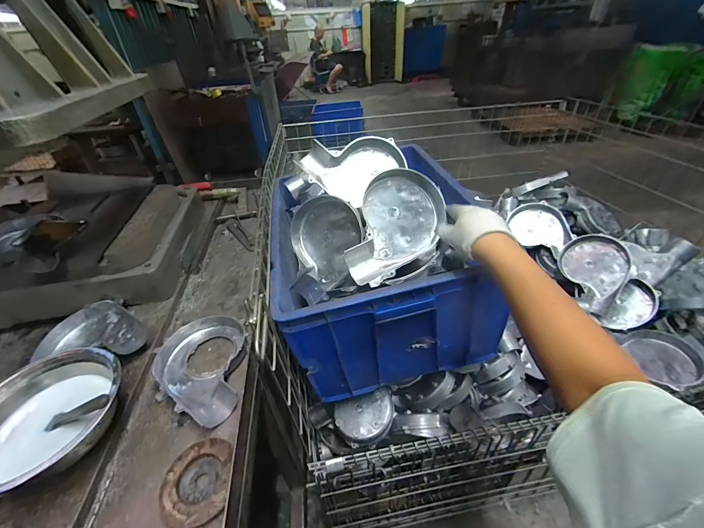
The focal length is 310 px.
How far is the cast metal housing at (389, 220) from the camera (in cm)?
52.6
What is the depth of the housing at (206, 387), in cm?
51.3
